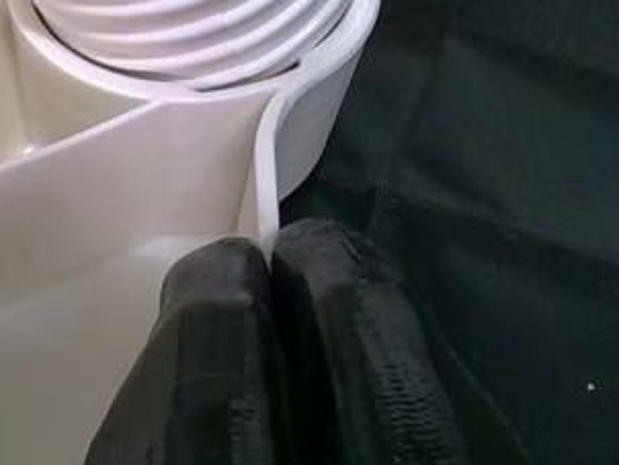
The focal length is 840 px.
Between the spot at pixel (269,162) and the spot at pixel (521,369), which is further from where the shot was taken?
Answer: spot at pixel (521,369)
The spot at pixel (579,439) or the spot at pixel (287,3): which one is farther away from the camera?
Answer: spot at pixel (579,439)
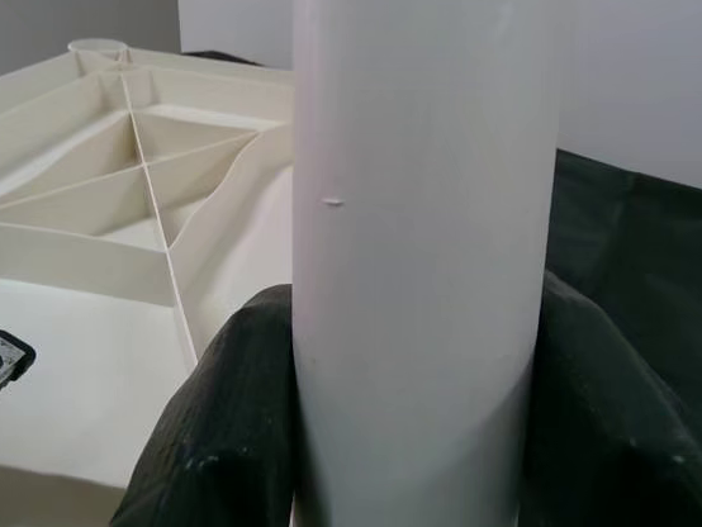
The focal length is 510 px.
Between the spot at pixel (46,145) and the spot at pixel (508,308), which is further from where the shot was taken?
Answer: spot at pixel (46,145)
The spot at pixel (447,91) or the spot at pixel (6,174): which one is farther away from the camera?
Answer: spot at pixel (6,174)
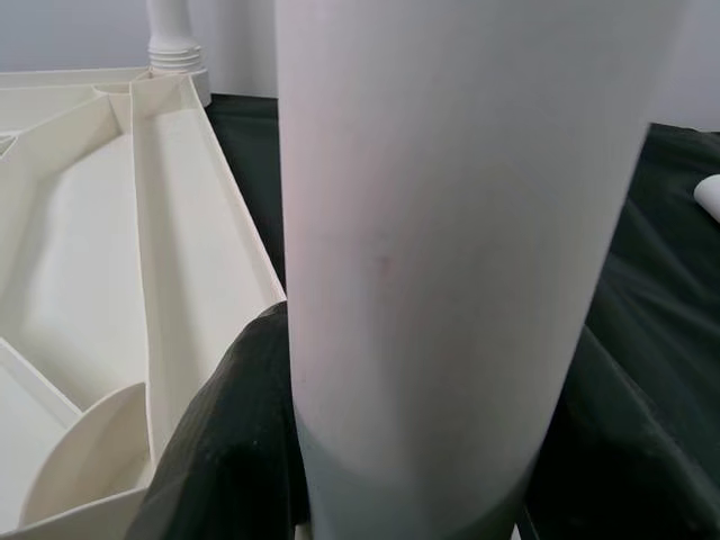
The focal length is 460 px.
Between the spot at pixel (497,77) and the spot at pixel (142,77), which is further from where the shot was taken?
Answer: spot at pixel (142,77)
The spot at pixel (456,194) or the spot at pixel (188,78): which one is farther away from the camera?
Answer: spot at pixel (188,78)
